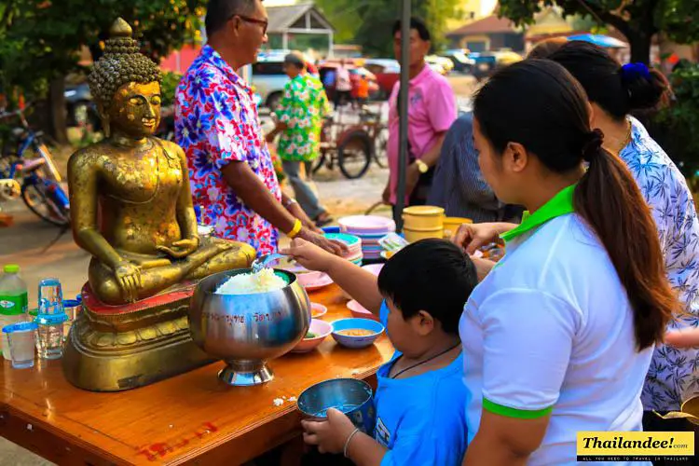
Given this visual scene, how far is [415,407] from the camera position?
1.44 meters

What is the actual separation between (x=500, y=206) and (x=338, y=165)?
7.30 m

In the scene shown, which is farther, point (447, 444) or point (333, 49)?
point (333, 49)

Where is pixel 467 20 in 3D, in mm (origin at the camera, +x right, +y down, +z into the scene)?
(13171, -23687, 74500)

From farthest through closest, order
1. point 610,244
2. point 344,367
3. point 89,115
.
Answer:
point 89,115 → point 344,367 → point 610,244

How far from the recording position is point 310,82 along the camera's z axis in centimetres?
754

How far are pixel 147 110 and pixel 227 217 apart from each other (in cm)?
78

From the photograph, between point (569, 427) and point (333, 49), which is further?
point (333, 49)

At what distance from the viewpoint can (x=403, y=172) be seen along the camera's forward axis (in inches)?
146

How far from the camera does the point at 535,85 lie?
1146 millimetres

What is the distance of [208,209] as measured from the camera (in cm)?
258

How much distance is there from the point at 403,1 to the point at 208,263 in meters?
2.01

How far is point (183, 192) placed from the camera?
2.07 m

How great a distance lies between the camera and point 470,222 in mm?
3033

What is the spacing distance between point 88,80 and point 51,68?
20.1ft

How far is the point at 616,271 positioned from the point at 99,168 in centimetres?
138

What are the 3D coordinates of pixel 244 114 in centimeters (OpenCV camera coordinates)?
(-40, -45, 253)

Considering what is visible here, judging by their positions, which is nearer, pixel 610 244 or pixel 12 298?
pixel 610 244

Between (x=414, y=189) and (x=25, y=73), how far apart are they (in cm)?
496

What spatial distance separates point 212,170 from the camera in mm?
2529

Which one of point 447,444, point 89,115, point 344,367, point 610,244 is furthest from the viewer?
point 89,115

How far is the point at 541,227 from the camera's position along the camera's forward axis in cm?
115

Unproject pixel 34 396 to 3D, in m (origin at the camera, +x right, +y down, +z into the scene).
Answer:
(-0.82, 0.43, 1.74)
